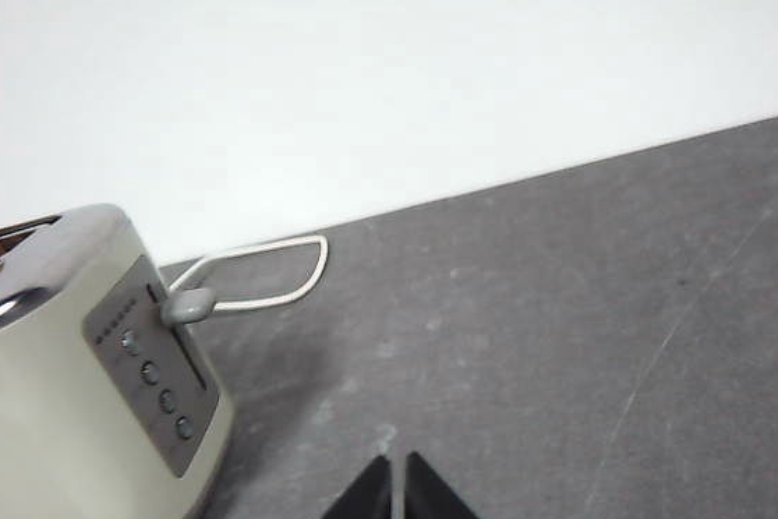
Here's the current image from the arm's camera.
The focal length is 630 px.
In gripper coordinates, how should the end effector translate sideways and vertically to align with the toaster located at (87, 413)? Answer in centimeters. left by 15.4 and down by 8.5
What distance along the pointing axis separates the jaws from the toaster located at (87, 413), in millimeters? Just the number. 173
